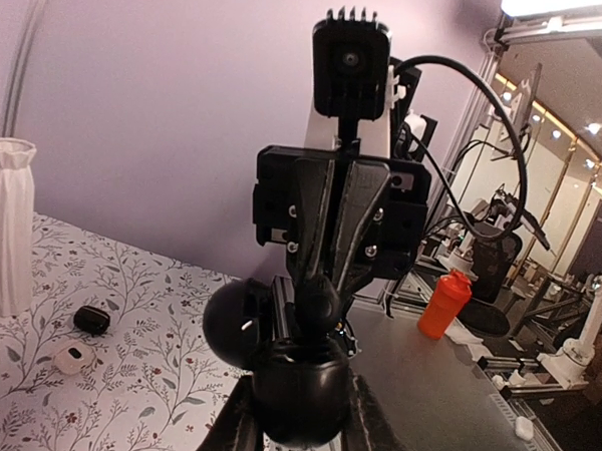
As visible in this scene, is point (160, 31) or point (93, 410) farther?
point (160, 31)

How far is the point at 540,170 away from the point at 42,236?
16.257ft

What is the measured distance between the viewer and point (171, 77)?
61.8 cm

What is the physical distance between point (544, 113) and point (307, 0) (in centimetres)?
437.9

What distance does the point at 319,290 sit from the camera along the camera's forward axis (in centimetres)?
11.4

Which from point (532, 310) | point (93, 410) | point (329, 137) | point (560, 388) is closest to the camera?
point (329, 137)

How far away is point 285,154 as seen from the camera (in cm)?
18.5

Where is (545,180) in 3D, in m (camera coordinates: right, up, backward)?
(3.313, 0.584, -3.800)

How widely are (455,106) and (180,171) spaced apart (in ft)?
2.078

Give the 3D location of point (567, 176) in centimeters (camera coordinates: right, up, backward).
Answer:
(371.7, 65.3, -374.1)

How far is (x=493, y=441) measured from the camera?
469mm

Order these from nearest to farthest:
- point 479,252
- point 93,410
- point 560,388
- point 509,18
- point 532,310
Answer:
point 93,410
point 509,18
point 560,388
point 479,252
point 532,310

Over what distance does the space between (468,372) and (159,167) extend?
0.826m

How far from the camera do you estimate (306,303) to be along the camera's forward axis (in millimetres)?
111

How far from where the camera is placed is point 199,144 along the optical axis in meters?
0.675

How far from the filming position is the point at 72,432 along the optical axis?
0.268m

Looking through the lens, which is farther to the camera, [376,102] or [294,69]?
[294,69]

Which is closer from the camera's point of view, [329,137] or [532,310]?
[329,137]

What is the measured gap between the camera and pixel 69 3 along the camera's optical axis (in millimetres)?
520

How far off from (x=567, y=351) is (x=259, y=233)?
977 mm

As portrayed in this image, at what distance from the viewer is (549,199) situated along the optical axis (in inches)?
153.02

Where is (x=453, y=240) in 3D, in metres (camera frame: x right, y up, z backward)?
(0.686, -0.068, -1.442)

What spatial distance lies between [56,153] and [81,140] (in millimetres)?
78
